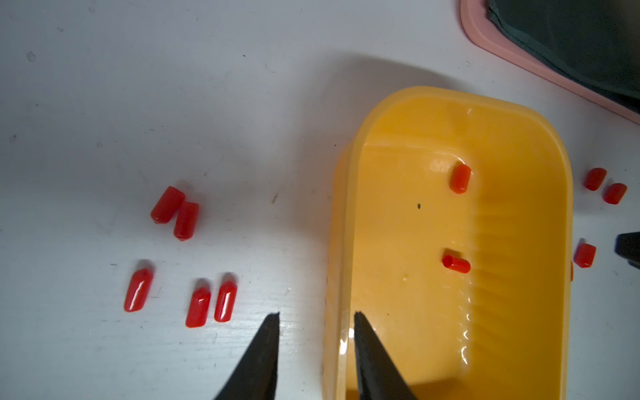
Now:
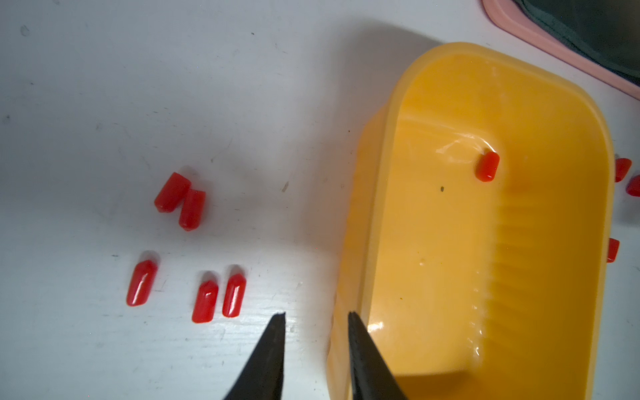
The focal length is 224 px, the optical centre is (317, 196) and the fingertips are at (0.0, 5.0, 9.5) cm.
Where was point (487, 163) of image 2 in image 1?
[459, 176]
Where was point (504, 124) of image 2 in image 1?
[473, 143]
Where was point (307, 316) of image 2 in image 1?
[296, 320]
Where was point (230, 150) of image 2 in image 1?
[222, 164]
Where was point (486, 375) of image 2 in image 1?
[475, 380]
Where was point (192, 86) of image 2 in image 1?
[187, 105]
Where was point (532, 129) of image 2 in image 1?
[500, 145]
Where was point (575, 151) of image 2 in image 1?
[540, 167]
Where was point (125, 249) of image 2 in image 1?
[123, 258]
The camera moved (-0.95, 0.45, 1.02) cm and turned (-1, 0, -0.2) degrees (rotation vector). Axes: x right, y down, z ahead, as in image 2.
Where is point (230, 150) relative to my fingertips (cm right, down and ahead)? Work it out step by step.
Match in image 1: (222, 164)
Lens distortion: small, but non-square pixels can throw off triangulation
Depth: about 15.1 cm
Right of the camera: about -5.9 cm
Down from the camera: about -2.9 cm
From the fingertips = (right, down, depth) - fingertips = (-5.9, -2.9, 15.1) - (0.0, 5.0, 9.5) = (-5.9, -7.9, 5.6) cm
Between the fingers? no
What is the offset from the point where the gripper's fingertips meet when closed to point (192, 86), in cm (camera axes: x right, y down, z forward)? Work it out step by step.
Match in image 1: (187, 105)
Lens distortion: small
Without the rotation = (187, 105) rotated by (1, 0, 0.2) degrees = (186, 100)
Disparity in y = 100 - 86 = 14 px
Pixels from centre = 100 - 196 = -96 px
Depth = (focal length * move down - pixels from centre * move ahead) / disparity = (224 * 0.45 - (-96) * 1.02) / 14 = (100.8 - (-97.92)) / 14 = 198.72 / 14 = 14.2 cm
Right of the camera: about -7.9 cm
Down from the camera: about -6.5 cm
From the fingertips = (right, down, depth) - fingertips = (-7.9, -6.5, 14.2) - (0.0, 5.0, 9.5) = (-7.9, -11.5, 4.7) cm
Between the fingers? no
